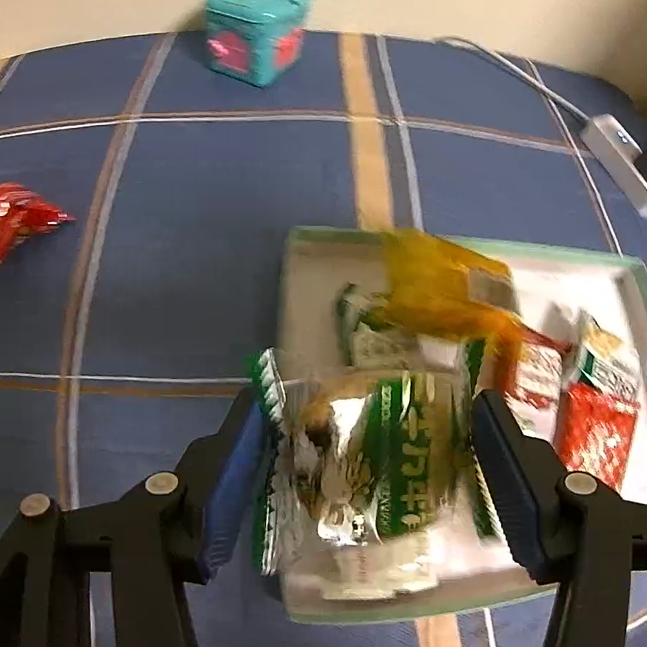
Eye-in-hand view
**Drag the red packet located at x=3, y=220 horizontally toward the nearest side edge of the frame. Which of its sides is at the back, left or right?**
right

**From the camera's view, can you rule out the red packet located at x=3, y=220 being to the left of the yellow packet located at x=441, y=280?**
no

